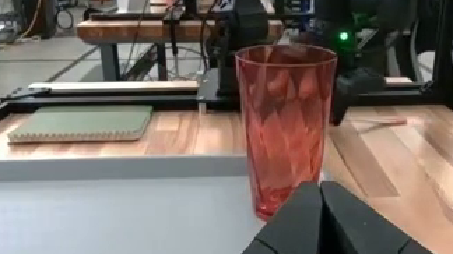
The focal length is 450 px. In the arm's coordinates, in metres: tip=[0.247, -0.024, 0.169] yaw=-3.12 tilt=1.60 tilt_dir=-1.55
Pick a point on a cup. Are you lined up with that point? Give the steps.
Cup: at (285, 122)
Where the gripper would land if lowered vertically: below the picture
Gap right in the picture ~ -0.008 m
Gap up in the picture ~ 0.281 m
Picture right, in the arm's axes = (cos(yaw), sin(yaw)) = (cos(-3.12), sin(-3.12)) = (-1.000, -0.022)
Picture up, in the arm's axes = (-sin(yaw), cos(yaw)) = (0.022, -1.000)
Move = gap right * picture right + gap up * picture up = -0.008 * (-1.000, -0.022) + 0.281 * (0.022, -1.000) = (0.014, -0.281) m
Target = tip + move = (0.247, -0.024) + (0.014, -0.281) = (0.261, -0.305) m
Length of the move = sqrt(0.014**2 + (-0.281)**2) = 0.281 m
Lined up (within 0.02 m)? 0.281 >= 0.02, so no
